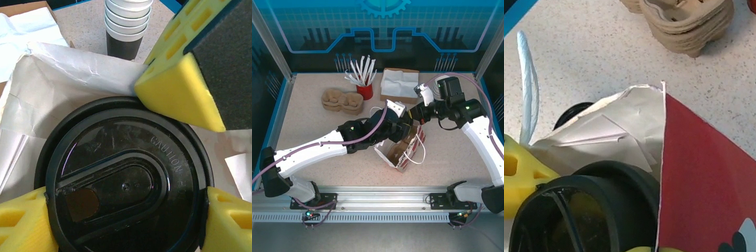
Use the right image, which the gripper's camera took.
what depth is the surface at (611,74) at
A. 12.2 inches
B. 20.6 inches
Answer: B. 20.6 inches
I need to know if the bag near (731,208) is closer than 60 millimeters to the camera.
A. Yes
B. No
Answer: B. No
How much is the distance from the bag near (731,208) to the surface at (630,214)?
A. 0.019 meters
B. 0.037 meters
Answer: B. 0.037 meters
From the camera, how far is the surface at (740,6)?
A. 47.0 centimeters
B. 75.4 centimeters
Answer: A. 47.0 centimeters
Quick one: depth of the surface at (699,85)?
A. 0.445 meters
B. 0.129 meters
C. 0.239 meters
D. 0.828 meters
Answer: A. 0.445 meters
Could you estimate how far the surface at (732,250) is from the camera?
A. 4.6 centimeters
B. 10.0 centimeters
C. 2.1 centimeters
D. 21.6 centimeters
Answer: B. 10.0 centimeters
